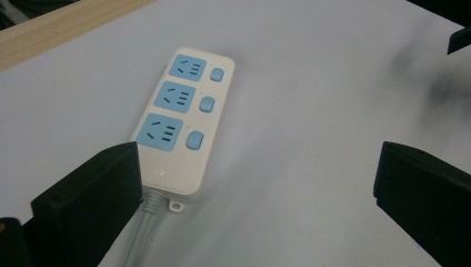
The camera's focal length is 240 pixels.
- how wide would u say the power strip at pixel (x=173, y=135) is
Use centimeters. Digits only.
= 7.0
- What's the distance from my viewpoint to the power strip at pixel (x=173, y=135) (centimeters)? Digits only.
= 22.0
